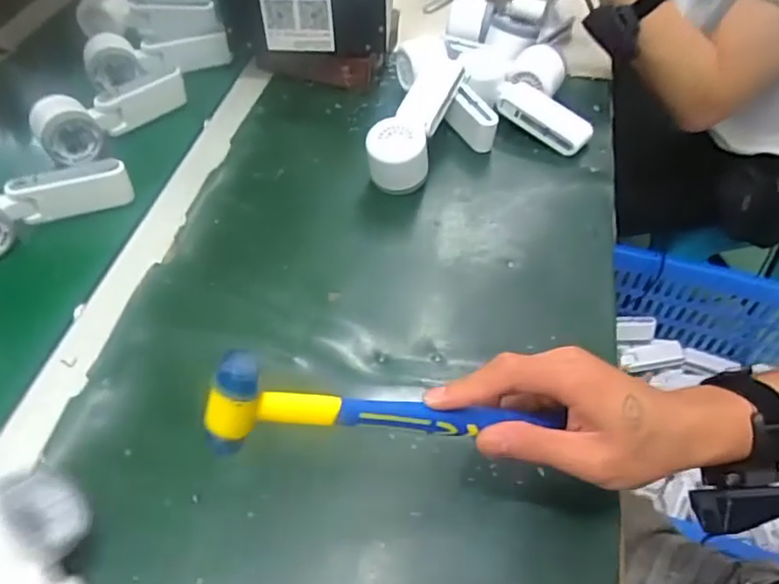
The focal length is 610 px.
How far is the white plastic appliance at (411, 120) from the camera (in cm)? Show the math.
Opposite edges: (444, 57), (393, 194)
True size ≈ 15.3 cm
Size in the image = √((444 − 393)² + (194 − 57)²) = 146 px
Depth = focal length × true size ÷ size in the image = 610 × 15.3 ÷ 146 = 63.9 cm
